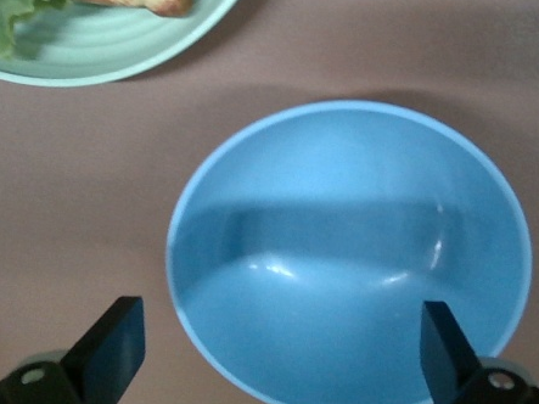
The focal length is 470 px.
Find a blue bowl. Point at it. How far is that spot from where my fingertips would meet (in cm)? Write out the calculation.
Where the fingertips would meet: pixel (283, 325), depth ≈ 16.4 cm
Blue bowl: pixel (340, 214), depth ≈ 22.3 cm
Ahead = object depth - fingertip depth = 22.3 - 16.4 = 5.9 cm
Right of the fingertips ≈ 2.3 cm
Down from the fingertips ≈ -3.1 cm
Distance = √(ahead² + right² + down²) = √(5.9² + 2.3² + (-3.1)²) = 7.1 cm
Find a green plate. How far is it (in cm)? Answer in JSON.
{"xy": [80, 44], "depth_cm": 20.2}
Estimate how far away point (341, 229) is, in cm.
22.5
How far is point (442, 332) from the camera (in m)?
0.127
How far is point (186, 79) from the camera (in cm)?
21.4
